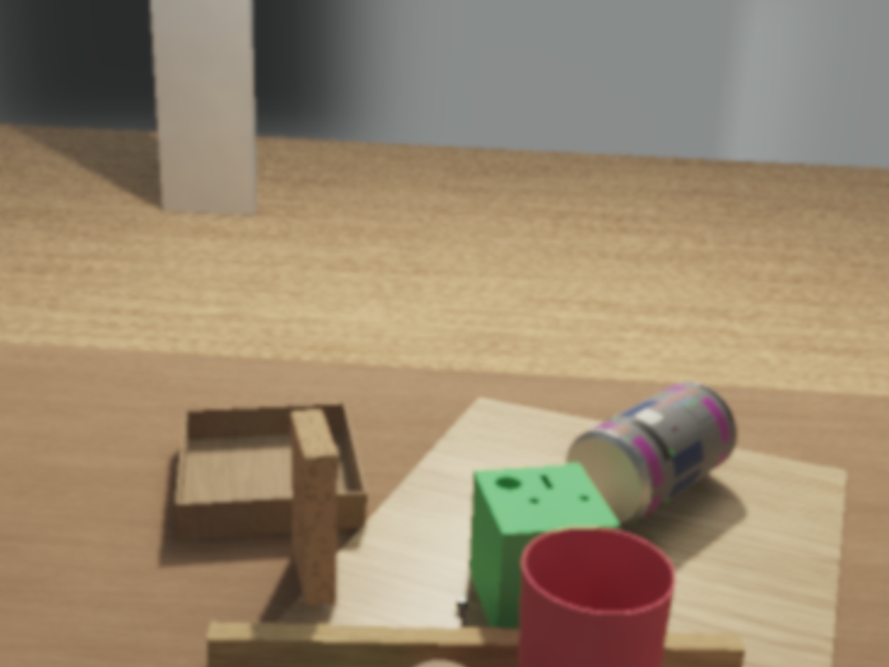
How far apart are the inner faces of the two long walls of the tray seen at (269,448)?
0.116 meters.
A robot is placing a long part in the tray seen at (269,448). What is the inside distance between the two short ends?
0.133 meters.
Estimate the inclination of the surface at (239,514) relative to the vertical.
0°.
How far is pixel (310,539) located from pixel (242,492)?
0.142 meters.
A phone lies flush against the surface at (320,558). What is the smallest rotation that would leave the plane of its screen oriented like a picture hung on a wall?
0°.
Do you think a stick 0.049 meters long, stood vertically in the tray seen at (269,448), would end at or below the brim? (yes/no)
No.
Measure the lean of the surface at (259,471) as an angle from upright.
90°.
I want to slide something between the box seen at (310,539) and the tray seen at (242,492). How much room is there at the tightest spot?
0.020 meters.
